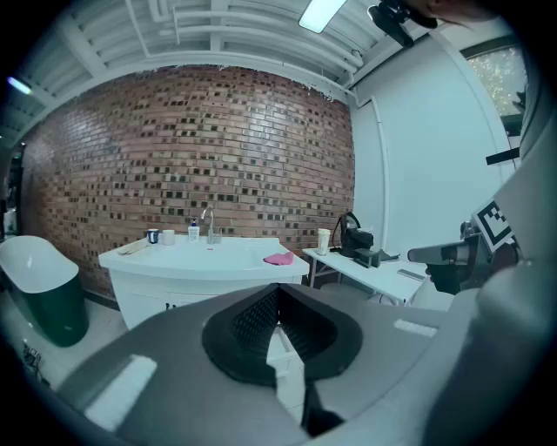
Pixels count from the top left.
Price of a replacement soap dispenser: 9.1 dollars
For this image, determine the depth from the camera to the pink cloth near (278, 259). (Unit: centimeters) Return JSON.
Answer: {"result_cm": 68.4}
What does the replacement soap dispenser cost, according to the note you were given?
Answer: The replacement soap dispenser costs 9.1 dollars.
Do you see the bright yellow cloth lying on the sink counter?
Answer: The cloth on the sink counter is pink, not yellow.
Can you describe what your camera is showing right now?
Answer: A wide-angle view shows a room with a brick wall, a white sink counter with a faucet, a dark green and white bathtub on the left, and a white table with a dark bag on the right.
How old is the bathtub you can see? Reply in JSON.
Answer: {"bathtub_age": null, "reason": "can't tell the age from a photo"}
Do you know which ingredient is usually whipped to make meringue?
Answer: Egg whites, usually with sugar.
